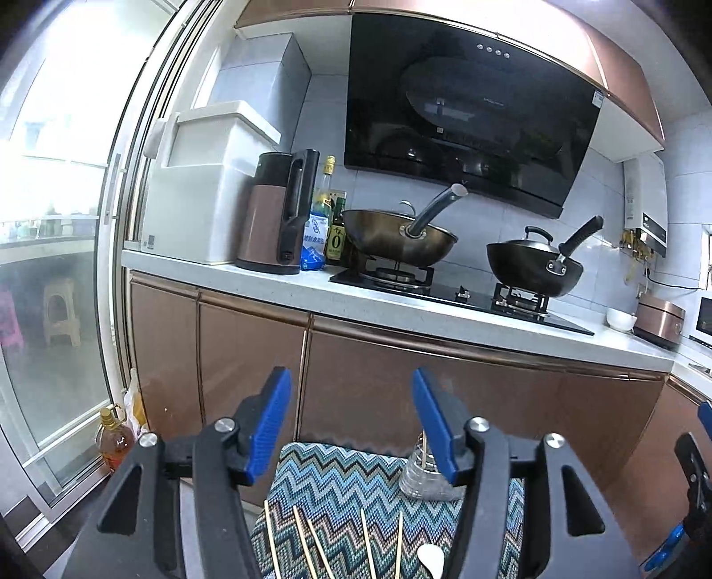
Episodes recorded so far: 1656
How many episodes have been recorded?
So far, 1656 episodes have been recorded.
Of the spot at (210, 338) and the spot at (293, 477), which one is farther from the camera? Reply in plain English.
I'd go with the spot at (210, 338).
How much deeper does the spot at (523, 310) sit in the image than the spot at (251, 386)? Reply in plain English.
Around 12.3 cm deeper.
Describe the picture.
A robot's grippers with blue tips reach toward a patterned mat holding several sticks and a white spoon, in a kitchen with two pans on a gas stove.
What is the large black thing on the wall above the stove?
A range hood
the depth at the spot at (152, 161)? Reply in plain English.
It's about 65.4 cm away.
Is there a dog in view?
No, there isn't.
